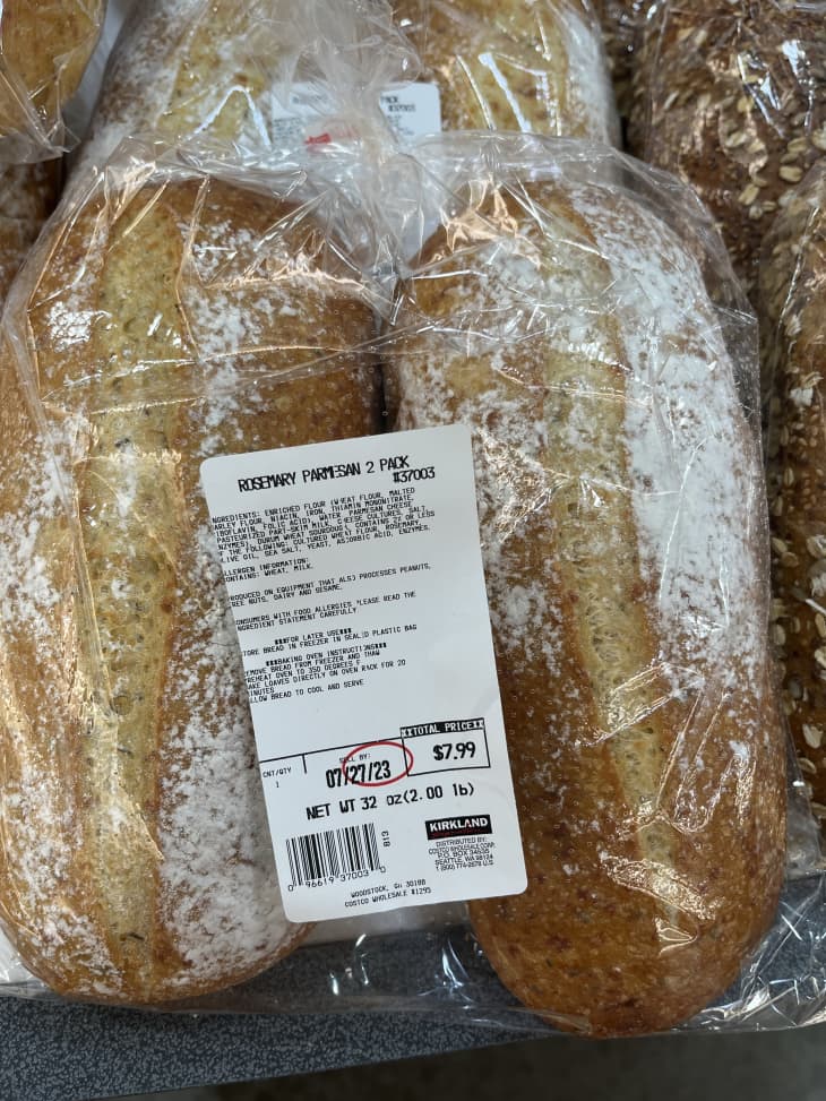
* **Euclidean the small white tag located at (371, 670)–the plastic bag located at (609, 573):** 6.5 centimetres
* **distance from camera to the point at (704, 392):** 31.0 centimetres
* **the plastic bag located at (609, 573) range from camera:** 29.7 centimetres
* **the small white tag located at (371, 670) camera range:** 29.3 centimetres
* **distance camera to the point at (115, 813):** 29.1 centimetres
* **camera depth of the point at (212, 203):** 31.3 centimetres
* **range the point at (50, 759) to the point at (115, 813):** 2.3 centimetres
